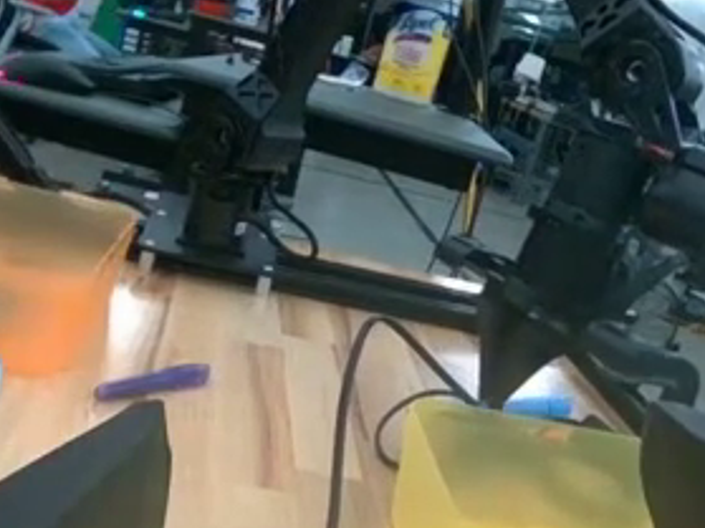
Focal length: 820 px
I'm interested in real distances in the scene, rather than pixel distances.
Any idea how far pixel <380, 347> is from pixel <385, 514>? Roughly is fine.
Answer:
0.26 meters
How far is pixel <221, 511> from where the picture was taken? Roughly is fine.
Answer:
0.42 meters
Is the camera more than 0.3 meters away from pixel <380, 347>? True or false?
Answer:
True
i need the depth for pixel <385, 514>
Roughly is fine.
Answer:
0.45 meters
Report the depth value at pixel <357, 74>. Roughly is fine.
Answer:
1.52 meters
